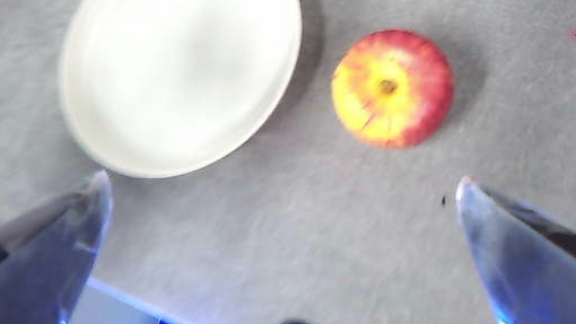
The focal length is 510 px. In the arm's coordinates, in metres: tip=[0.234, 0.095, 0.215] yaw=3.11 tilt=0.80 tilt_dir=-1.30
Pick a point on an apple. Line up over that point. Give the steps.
Apple: at (392, 86)
Where the gripper would land: (379, 254)
Gap right in the image ≈ 0.019 m
Gap up in the image ≈ 0.086 m
Image right, in the arm's axes = (cos(yaw), sin(yaw)) = (cos(3.11), sin(3.11)) = (-1.000, 0.032)
Image up, in the arm's axes = (-sin(yaw), cos(yaw)) = (-0.032, -1.000)
Move = gap right × image right + gap up × image up = 0.019 × (-1.000, 0.032) + 0.086 × (-0.032, -1.000) = (-0.022, -0.085) m
Goal = tip + move = (0.234, 0.095) + (-0.022, -0.085) = (0.212, 0.010) m
Length of the move = √((-0.022)² + (-0.085)²) = 0.088 m
Lined up before the move (within 0.02 m)? 0.088 ≥ 0.02, so no
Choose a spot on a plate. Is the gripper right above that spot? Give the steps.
Plate: at (183, 49)
Where the gripper would land: (379, 254)
Gap right in the image ≈ -0.147 m
Gap up in the image ≈ 0.160 m
Image right, in the arm's axes = (cos(yaw), sin(yaw)) = (cos(3.11), sin(3.11)) = (-1.000, 0.032)
Image up, in the arm's axes = (-sin(yaw), cos(yaw)) = (-0.032, -1.000)
Move = gap right × image right + gap up × image up = -0.147 × (-1.000, 0.032) + 0.160 × (-0.032, -1.000) = (0.142, -0.165) m
Goal = tip + move = (0.234, 0.095) + (0.142, -0.165) = (0.376, -0.070) m
Length of the move = √(0.142² + (-0.165)²) = 0.218 m
Lined up (within 0.02 m)? 0.218 ≥ 0.02, so no
